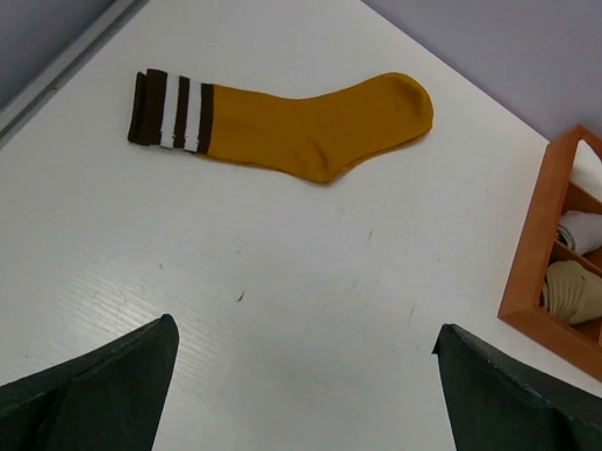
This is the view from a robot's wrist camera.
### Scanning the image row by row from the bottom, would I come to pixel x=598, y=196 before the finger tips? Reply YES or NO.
NO.

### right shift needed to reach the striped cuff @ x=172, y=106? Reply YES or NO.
NO

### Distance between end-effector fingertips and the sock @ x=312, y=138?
Around 33.6 centimeters to the sock @ x=312, y=138.

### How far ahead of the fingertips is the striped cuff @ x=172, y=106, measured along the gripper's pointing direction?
Approx. 29.2 centimeters.

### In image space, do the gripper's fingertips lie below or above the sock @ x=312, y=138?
The gripper's fingertips appear below the sock @ x=312, y=138 in the picture.

